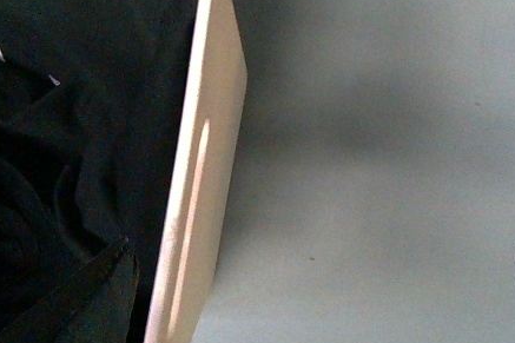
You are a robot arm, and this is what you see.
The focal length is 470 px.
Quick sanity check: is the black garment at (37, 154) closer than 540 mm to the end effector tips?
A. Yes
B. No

A.

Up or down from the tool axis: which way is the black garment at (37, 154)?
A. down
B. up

A.

